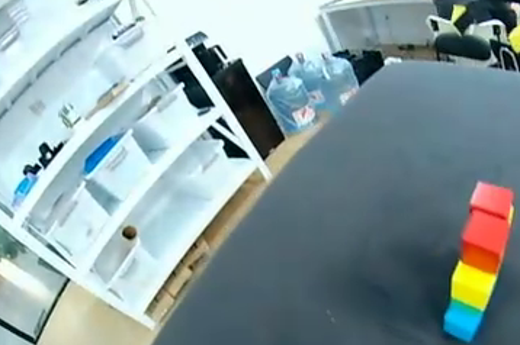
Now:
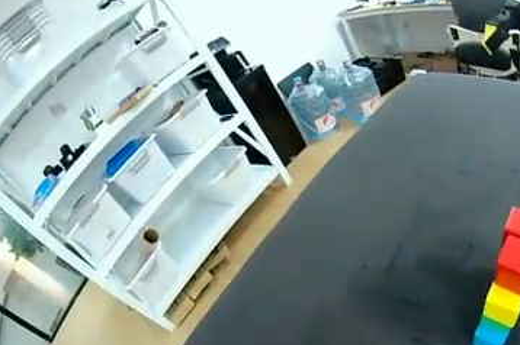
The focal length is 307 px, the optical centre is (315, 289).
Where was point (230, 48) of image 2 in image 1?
[208, 42]
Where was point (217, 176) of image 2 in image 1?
[195, 170]
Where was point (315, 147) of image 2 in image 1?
[292, 139]
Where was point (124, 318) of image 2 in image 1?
[105, 317]
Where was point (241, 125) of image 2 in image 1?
[219, 119]
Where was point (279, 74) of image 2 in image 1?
[259, 68]
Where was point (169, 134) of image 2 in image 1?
[146, 129]
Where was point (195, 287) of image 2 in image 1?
[174, 283]
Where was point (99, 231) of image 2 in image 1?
[78, 229]
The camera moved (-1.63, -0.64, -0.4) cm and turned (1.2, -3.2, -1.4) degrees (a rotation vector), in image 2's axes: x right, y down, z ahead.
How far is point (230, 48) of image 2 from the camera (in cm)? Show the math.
Same point in image 1: (208, 42)
Lens distortion: too large to triangulate
Depth ~ 140.1 cm
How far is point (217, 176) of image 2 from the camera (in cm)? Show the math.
Same point in image 1: (195, 170)
Lens distortion: too large to triangulate
Depth ~ 148.5 cm
